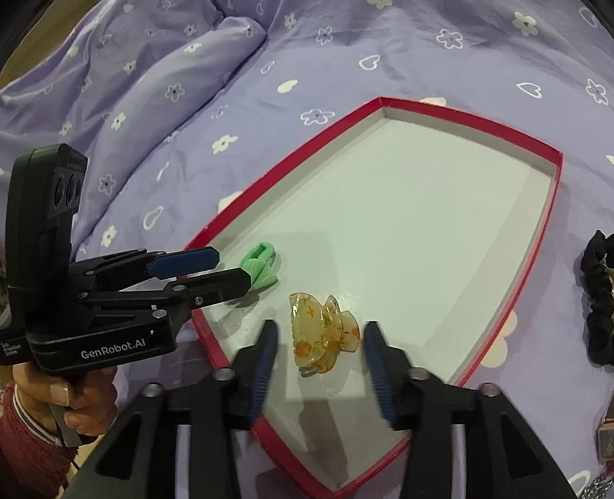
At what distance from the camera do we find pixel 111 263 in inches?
5.94

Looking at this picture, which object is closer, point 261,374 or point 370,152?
point 261,374

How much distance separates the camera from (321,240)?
186 millimetres

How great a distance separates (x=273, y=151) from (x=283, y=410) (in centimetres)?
25.6

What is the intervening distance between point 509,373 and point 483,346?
37 millimetres

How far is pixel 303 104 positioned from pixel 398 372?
34.3 cm

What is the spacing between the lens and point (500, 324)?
8.4 cm

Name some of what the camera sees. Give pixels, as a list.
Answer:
- black scrunchie (608, 304)
- watch (610, 434)

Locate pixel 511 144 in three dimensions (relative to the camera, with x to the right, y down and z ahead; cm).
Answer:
(18.2, -9.8, 15.5)

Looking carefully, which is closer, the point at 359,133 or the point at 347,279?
the point at 347,279

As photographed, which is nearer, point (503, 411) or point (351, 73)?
point (503, 411)

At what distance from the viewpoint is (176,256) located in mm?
173

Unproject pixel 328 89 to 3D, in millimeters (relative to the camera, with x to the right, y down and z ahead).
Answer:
(28, -234, 311)

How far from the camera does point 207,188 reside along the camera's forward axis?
28.3 centimetres

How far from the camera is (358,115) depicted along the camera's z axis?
244 millimetres

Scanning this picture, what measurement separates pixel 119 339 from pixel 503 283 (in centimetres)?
19.9

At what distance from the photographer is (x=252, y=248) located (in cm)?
19.0

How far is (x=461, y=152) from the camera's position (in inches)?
7.29
